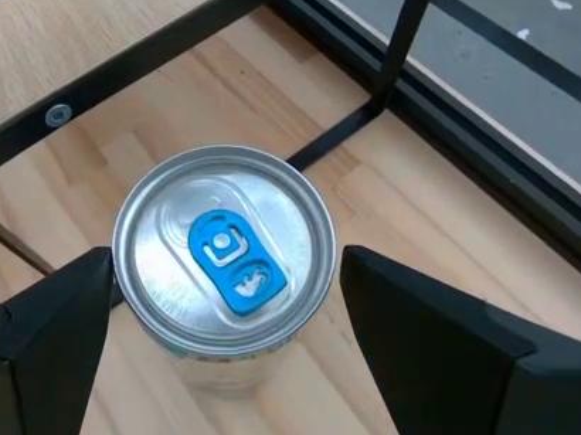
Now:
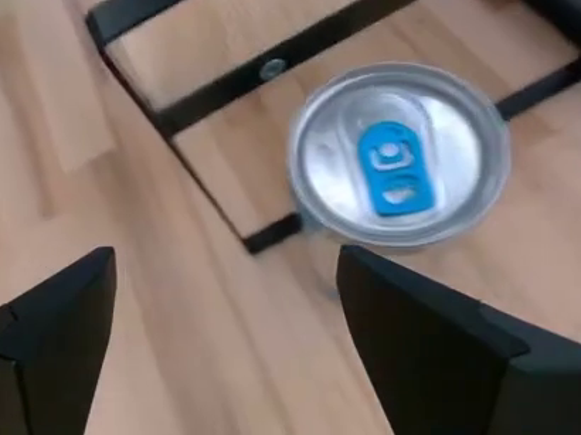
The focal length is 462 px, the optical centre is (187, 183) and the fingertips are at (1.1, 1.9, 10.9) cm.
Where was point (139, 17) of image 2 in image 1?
out of view
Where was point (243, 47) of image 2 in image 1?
[21, 89]
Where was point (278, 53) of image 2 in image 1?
[60, 96]
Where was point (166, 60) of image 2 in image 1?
out of view
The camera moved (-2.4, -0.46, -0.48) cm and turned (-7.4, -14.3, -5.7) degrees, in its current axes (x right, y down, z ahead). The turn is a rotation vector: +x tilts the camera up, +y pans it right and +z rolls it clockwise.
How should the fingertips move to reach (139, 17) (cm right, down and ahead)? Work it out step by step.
Match in image 1: out of view, so can't triangulate
Depth ≈ 9.6 cm
Right of the camera = (x − centre x) × depth / focal length = (139 − 187) × 9.6 / 462 = -1.0 cm
Down from the camera = (y − centre y) × depth / focal length = (17 − 183) × 9.6 / 462 = -3.4 cm
Offset = (right, down, depth) − fingertips = (-1.0, -3.4, 9.6) − (1.1, 1.9, 10.9) = (-2.1, -5.3, -1.3) cm
Would closing now pinch that exact spot? no
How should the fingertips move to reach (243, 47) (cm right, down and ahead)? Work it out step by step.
Match in image 1: (21, 89)
Lens distortion: small
Corrected for the turn = (21, 89) rotated by (7.4, 14.3, 5.7) degrees = (152, 21)
Disparity in x = 152 − 243 = -91 px
Pixels from centre = 152 − 187 = -35 px
Depth = (focal length × move right − pixels from centre × move ahead) / disparity = (462 × (-2.4) − (-35) × (-0.48)) / (-91) = (-1108.8 − 16.8) / (-91) = -1125.6 / (-91) = 12.4 cm
Right of the camera = (x − centre x) × depth / focal length = (243 − 187) × 12.4 / 462 = 1.5 cm
Down from the camera = (y − centre y) × depth / focal length = (47 − 183) × 12.4 / 462 = -3.7 cm
Offset = (right, down, depth) − fingertips = (1.5, -3.7, 12.4) − (1.1, 1.9, 10.9) = (0.4, -5.6, 1.5) cm
Would closing now pinch that exact spot? no
